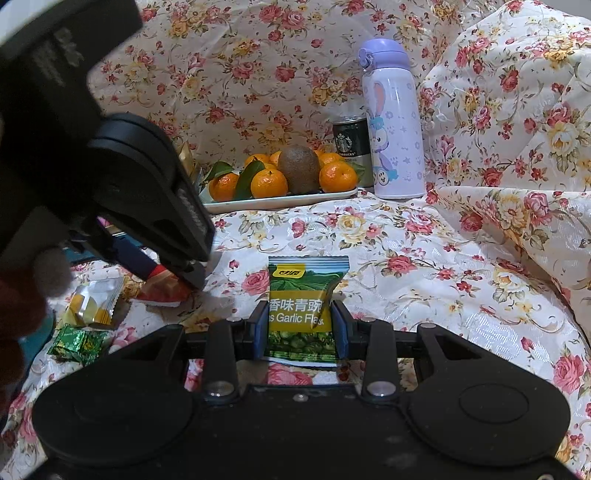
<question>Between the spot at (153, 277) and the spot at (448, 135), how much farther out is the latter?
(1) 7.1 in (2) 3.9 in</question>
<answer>(2)</answer>
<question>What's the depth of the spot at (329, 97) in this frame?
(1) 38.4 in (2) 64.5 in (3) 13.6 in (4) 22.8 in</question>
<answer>(3)</answer>
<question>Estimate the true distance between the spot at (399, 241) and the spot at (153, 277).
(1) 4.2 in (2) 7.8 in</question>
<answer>(2)</answer>
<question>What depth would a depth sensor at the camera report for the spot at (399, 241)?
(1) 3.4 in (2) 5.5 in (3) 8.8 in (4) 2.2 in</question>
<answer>(3)</answer>
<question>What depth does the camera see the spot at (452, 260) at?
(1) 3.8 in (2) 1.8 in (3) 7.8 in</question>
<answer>(3)</answer>
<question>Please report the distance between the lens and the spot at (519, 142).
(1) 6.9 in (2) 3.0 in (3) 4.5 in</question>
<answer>(1)</answer>
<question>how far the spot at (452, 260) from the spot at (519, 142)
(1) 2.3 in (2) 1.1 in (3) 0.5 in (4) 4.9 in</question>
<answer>(4)</answer>
